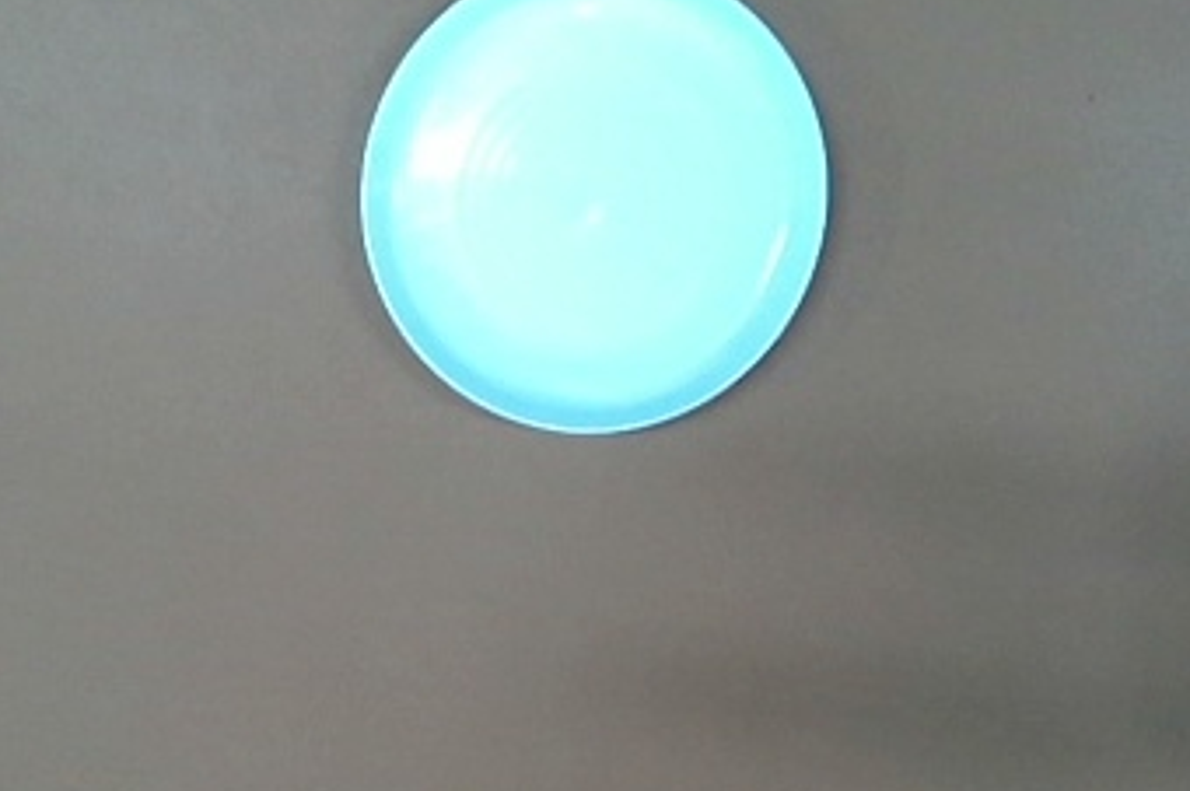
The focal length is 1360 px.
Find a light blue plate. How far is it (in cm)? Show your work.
Position in the image: (596, 148)
Edge pixels: (362, 194), (827, 194)
Size in pixels = 827 - 362 = 465 px
True size ≈ 18.6 cm
Depth = focal length × true size / size in pixels = 1360 × 18.6 / 465 = 54.4 cm
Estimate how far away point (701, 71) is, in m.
0.535
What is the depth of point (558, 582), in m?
0.594
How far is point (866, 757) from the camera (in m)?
0.601
